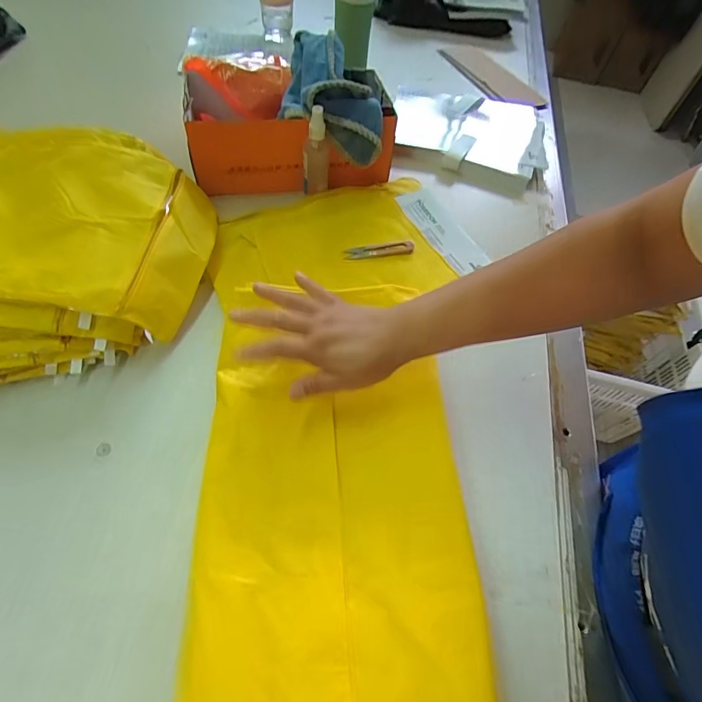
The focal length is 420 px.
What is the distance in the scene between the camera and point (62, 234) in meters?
0.491

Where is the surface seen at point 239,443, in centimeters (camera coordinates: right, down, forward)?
(-10.1, 8.4, 38.5)

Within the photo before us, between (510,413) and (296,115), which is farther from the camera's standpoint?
(296,115)

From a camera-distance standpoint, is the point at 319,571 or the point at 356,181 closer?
the point at 319,571

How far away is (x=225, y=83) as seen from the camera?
0.647m

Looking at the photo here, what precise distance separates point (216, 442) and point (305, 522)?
0.112 m

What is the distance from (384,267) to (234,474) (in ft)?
1.170

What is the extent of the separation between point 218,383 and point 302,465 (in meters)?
0.124

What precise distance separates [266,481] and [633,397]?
120.7cm

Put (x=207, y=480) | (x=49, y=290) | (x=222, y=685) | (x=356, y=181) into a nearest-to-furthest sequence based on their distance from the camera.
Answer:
(x=222, y=685)
(x=207, y=480)
(x=49, y=290)
(x=356, y=181)

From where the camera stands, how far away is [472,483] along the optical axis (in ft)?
1.484

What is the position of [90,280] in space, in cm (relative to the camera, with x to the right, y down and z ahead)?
(-28.1, -7.7, 45.8)

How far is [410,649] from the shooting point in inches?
11.71

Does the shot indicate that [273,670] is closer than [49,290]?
Yes

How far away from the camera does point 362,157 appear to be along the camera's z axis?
64.7 cm

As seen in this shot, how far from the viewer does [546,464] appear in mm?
461

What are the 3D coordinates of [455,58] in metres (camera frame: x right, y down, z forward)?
(0.278, -0.781, 1.135)

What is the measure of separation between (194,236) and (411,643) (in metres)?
0.478

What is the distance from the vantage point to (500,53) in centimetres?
121.9

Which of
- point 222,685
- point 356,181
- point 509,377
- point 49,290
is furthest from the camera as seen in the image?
point 356,181

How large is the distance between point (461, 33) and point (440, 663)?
4.801 ft

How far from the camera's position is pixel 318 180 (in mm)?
660

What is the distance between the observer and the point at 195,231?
0.530m
